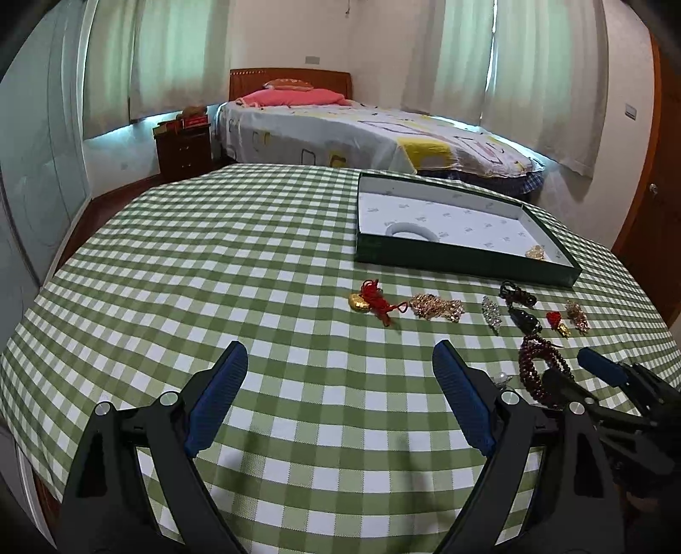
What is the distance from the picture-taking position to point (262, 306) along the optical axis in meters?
0.219

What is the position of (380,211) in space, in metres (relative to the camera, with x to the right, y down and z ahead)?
(0.059, -0.094, 0.380)

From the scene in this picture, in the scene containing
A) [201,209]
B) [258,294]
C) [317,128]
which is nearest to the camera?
[258,294]

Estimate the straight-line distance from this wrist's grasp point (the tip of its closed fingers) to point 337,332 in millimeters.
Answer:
75

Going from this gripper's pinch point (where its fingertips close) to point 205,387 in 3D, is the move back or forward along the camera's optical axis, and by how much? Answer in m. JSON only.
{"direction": "back", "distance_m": 0.056}

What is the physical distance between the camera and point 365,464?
0.408 ft

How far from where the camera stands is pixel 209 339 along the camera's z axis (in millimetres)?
185

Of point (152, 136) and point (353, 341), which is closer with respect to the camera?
point (353, 341)

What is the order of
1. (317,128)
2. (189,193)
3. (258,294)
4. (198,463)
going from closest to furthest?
(198,463), (258,294), (189,193), (317,128)

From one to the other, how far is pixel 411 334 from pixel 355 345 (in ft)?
0.160

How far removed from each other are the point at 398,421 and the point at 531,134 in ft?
6.135

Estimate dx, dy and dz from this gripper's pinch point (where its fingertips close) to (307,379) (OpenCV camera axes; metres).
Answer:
(-0.023, 0.037, 0.039)

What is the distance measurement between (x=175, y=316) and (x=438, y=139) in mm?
846

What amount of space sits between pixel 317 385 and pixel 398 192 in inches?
14.14

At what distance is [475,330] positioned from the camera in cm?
21.3

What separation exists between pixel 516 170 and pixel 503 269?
1.207 metres

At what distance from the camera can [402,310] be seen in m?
0.228

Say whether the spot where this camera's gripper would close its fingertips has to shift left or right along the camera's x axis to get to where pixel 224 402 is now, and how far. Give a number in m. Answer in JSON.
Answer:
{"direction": "left", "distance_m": 0.043}

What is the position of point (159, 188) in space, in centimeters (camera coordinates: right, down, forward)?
(-37.7, -17.9, 43.0)

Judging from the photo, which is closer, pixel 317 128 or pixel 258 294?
pixel 258 294

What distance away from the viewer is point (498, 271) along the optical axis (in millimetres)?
269

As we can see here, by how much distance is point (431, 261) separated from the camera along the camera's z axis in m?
0.269

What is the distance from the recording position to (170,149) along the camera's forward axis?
4.997ft

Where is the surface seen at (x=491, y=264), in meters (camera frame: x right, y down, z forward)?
(0.171, -0.012, 0.264)

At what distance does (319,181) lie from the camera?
1.527 ft

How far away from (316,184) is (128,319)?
1.223ft

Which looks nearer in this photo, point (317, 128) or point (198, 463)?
point (198, 463)
